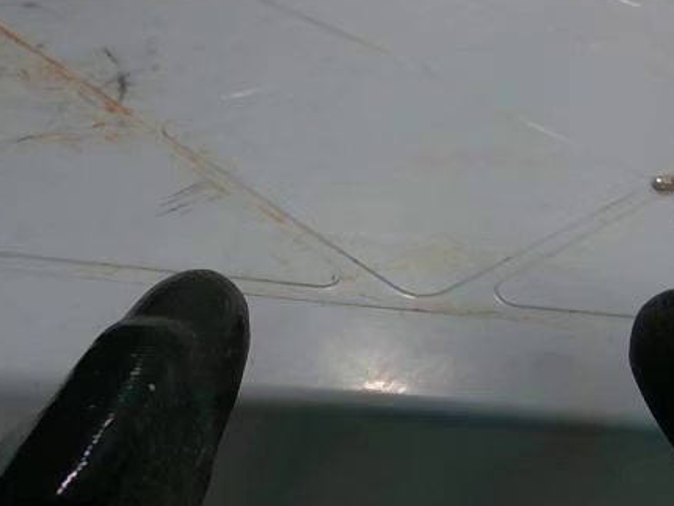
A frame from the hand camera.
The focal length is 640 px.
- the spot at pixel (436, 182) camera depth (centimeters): 18.9
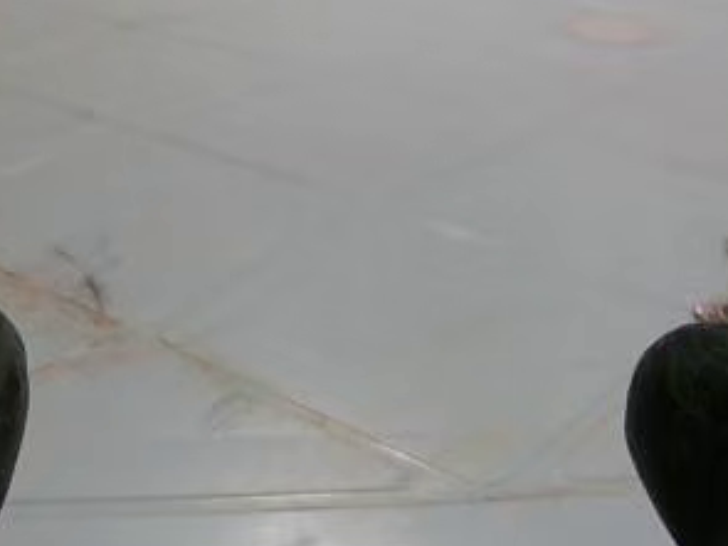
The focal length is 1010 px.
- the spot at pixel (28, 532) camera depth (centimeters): 20.8
